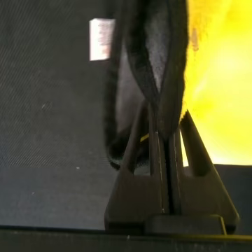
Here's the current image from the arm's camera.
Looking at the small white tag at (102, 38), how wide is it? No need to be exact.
16 mm

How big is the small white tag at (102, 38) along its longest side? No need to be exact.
28 mm

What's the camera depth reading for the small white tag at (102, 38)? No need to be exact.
162 mm

